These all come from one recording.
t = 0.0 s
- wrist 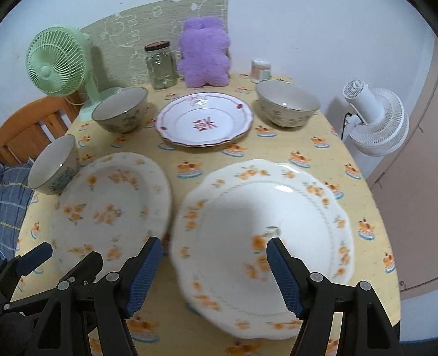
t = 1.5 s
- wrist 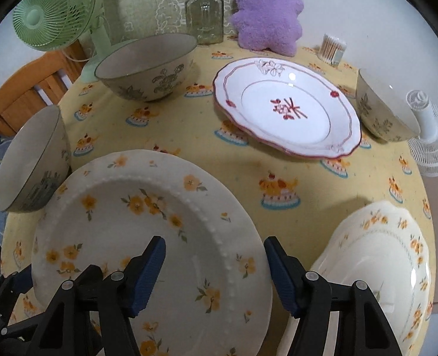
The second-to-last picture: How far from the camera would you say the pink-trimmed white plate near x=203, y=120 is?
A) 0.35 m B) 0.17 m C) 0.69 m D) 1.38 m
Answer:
A
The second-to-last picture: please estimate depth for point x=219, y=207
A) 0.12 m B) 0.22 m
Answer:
B
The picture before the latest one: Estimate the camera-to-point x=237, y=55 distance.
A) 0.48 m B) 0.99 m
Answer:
A
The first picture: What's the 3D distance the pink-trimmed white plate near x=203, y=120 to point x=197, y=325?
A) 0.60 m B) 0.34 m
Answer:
B
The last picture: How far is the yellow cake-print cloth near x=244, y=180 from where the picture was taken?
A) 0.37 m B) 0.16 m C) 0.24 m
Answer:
B
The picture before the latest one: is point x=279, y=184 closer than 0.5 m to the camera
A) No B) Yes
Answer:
B
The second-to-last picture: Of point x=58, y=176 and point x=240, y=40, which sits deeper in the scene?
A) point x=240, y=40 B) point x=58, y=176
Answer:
A
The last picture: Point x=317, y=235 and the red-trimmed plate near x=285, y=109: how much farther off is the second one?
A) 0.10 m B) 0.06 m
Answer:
B
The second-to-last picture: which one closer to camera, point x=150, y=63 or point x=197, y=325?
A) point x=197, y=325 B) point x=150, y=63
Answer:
A
